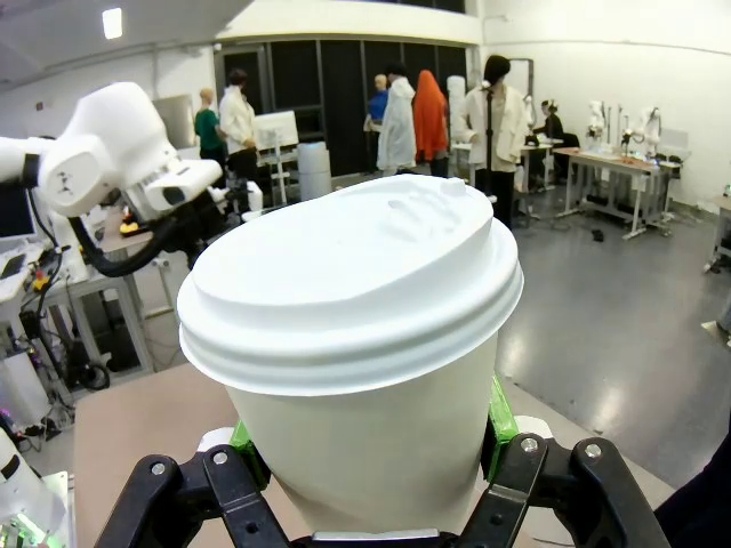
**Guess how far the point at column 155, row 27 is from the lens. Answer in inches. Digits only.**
159.3

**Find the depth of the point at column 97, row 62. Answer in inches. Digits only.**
181.8

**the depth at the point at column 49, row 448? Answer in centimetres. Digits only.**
170.1

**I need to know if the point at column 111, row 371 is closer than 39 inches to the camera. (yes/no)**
No.

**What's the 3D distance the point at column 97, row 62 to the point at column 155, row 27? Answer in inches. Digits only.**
57.3

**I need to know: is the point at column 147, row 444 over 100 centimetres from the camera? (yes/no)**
No.

